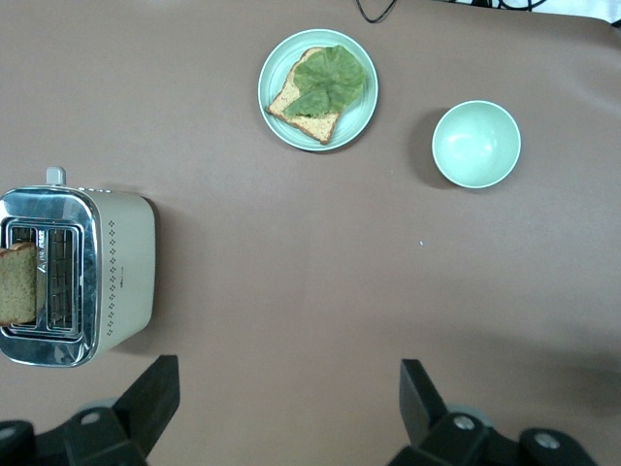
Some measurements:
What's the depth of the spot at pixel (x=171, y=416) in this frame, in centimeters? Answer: 14.5 cm
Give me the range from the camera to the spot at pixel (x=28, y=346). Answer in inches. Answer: 20.4 in
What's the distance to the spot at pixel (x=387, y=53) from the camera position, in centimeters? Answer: 63.3 cm
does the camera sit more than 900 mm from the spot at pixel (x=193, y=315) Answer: no
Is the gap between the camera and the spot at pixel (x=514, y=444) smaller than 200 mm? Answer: yes
